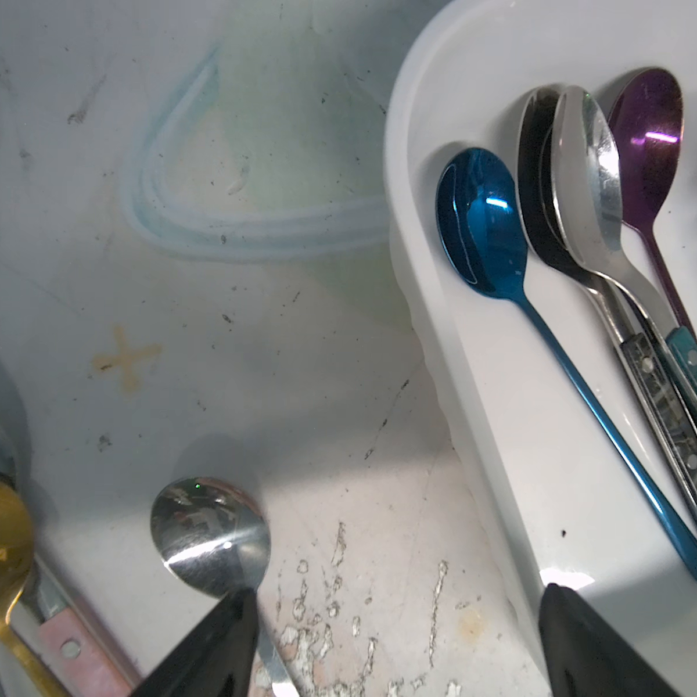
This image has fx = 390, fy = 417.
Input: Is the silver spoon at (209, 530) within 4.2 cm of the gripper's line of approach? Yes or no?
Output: No
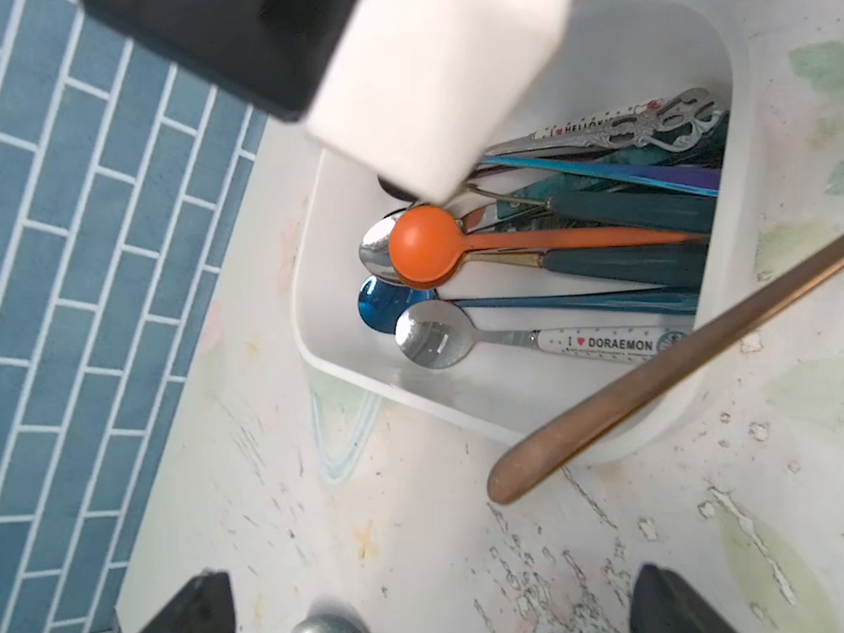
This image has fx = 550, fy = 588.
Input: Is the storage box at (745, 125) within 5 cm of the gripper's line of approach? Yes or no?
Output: No
